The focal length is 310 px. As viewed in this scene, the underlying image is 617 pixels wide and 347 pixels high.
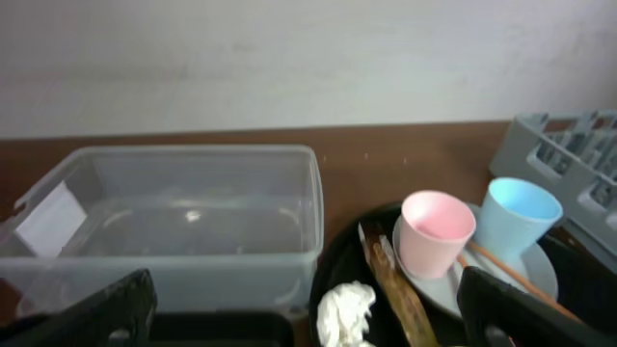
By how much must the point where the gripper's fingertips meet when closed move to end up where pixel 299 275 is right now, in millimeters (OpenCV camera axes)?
(-8, 61, 200)

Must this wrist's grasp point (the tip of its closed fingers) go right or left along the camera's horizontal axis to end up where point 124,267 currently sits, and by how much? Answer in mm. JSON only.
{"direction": "left", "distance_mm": 160}

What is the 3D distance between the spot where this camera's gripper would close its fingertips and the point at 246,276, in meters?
0.21

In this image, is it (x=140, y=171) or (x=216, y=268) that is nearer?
(x=216, y=268)

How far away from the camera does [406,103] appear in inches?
26.74

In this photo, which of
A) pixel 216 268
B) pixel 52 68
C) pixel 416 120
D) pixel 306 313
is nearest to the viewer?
pixel 216 268

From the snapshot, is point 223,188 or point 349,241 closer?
point 349,241

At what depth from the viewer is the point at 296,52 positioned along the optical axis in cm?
58.8

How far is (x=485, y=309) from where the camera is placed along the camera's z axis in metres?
0.08

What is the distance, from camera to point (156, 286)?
29.6cm

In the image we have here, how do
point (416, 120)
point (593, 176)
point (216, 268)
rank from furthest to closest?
point (416, 120)
point (593, 176)
point (216, 268)

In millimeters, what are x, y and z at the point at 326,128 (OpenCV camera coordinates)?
(37, -99, 676)

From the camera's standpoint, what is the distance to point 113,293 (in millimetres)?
76

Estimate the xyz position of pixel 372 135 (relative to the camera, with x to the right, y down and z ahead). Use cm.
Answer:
(13.3, -8.2, 65.8)

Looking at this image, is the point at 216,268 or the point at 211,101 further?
the point at 211,101

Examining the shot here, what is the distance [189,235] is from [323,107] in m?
0.38

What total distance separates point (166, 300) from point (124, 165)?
0.20 metres

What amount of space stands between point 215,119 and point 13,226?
393 mm

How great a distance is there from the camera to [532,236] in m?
0.35

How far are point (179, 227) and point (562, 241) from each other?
0.52 metres

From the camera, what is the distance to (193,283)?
0.965 ft

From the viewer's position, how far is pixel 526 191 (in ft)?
1.27

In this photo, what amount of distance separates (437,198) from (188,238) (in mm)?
321

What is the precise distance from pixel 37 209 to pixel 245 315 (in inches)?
9.99

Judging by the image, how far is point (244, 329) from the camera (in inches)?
12.09

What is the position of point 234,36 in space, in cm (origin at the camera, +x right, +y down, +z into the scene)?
(-13.3, -24.8, 55.8)

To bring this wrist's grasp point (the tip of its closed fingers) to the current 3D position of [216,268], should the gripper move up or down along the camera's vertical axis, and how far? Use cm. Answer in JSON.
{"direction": "down", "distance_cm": 5.0}
